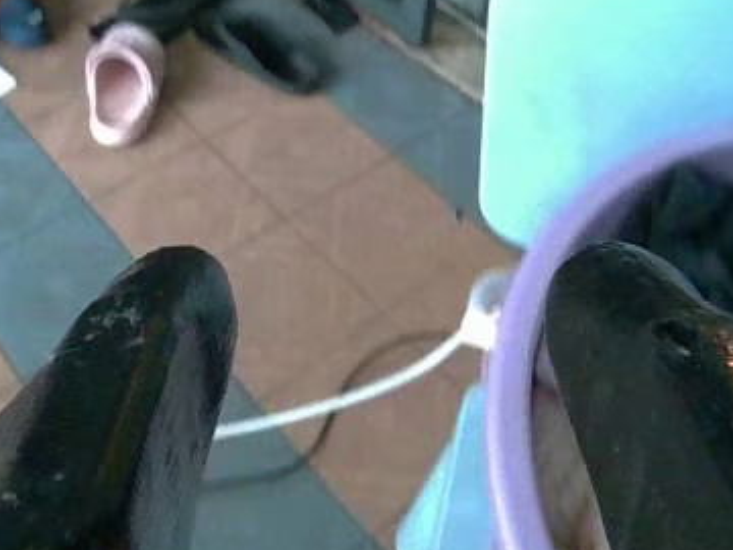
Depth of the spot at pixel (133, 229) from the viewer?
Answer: 107.6 cm
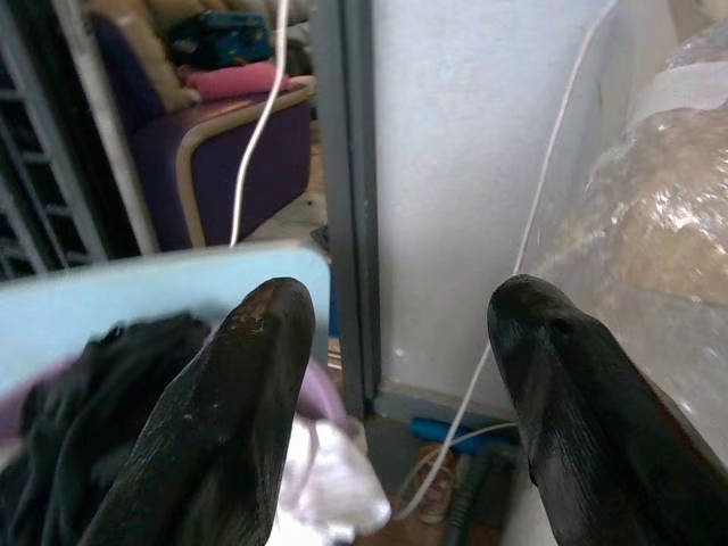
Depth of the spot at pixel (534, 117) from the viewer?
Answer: 66.4 cm
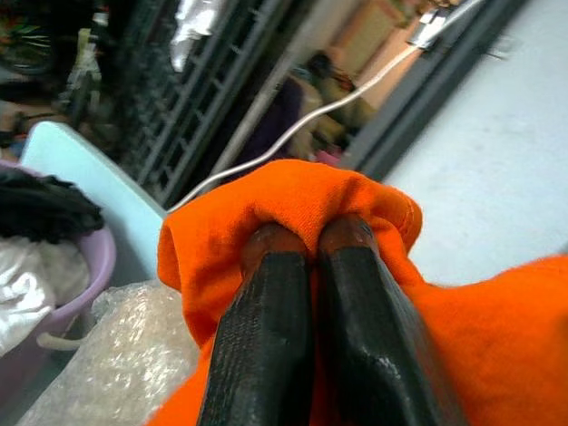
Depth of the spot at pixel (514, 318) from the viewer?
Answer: 6.7 cm
